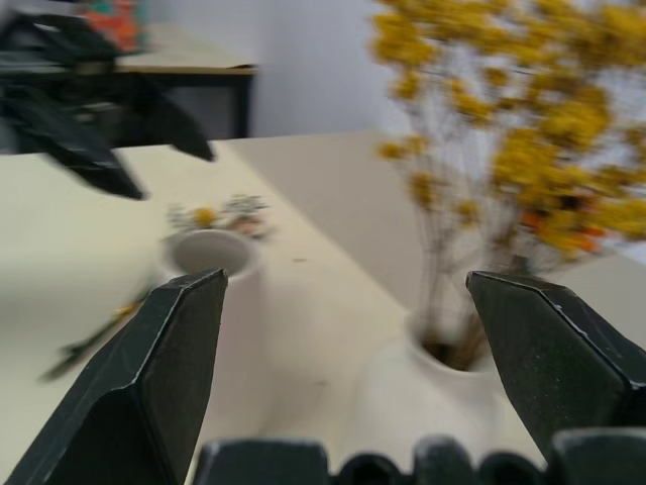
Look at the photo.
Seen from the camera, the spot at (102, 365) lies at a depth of 6.0 cm.
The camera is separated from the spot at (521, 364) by 8.1 cm.
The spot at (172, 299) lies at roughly 7.3 cm from the camera.
